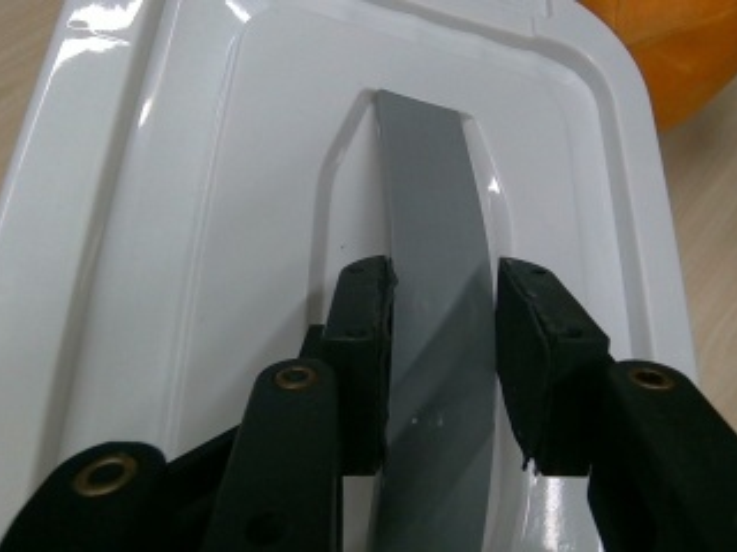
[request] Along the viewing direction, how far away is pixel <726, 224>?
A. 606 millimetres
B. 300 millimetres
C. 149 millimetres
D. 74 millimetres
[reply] B. 300 millimetres
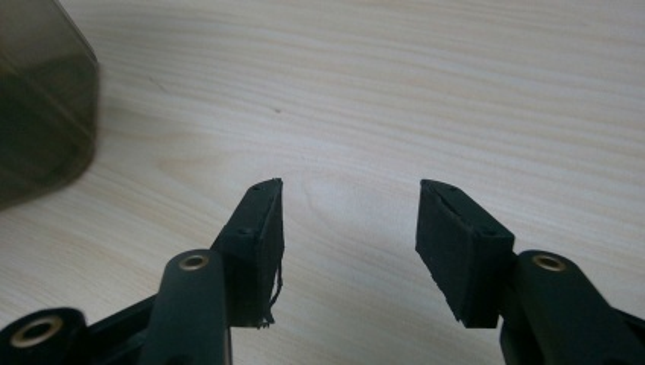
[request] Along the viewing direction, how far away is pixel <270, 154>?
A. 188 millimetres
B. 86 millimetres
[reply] A. 188 millimetres
